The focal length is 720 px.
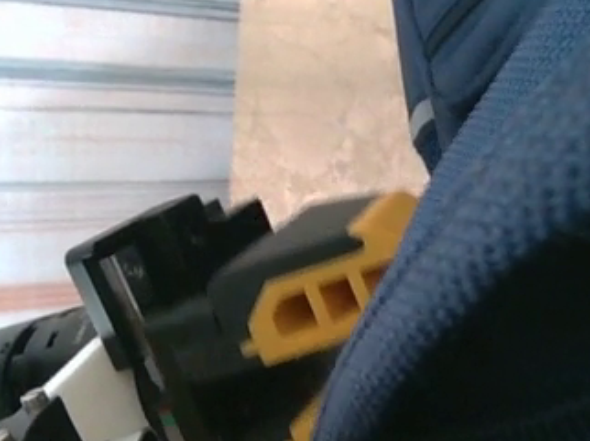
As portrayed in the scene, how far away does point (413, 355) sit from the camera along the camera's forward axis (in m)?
0.069

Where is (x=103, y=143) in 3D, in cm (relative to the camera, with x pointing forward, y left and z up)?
(72.2, 18.6, 7.4)

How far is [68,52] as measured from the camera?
0.683 metres

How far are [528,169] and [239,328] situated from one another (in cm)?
12.1

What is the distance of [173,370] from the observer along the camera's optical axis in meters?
0.180

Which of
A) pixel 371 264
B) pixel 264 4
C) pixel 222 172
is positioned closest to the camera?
pixel 371 264

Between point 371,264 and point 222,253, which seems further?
point 222,253

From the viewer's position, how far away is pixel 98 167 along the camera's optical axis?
0.728 m

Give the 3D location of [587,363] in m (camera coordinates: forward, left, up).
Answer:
(0.085, -0.036, -0.017)

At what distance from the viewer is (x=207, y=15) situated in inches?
28.29

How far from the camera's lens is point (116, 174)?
73.8 cm

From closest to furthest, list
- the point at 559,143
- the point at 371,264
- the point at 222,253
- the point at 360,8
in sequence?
the point at 559,143, the point at 371,264, the point at 222,253, the point at 360,8

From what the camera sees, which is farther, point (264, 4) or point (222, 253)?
point (264, 4)

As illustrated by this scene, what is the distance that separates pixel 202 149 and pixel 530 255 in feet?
2.338

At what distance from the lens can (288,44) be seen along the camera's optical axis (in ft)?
1.888

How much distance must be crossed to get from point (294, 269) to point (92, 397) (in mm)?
57

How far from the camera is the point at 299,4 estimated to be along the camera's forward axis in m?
0.553

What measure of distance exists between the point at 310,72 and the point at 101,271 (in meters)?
0.381

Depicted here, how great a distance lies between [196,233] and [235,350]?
0.146 ft

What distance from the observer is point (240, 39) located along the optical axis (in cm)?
67.6

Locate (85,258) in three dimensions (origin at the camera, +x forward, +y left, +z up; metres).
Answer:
(0.185, 0.052, -0.010)

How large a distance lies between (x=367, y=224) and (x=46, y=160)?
0.593 meters

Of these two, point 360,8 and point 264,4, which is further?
point 264,4
